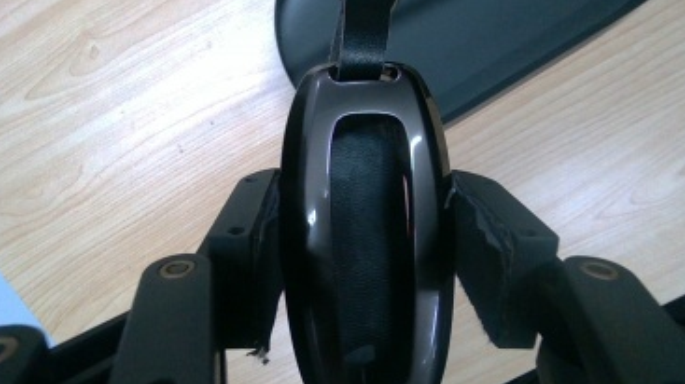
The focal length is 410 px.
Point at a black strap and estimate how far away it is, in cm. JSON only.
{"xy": [363, 27], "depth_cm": 9.6}
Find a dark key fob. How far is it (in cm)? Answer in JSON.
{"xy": [364, 220], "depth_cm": 10.1}
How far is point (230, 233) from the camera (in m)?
0.08
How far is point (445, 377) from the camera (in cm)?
35.6
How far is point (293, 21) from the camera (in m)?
0.29
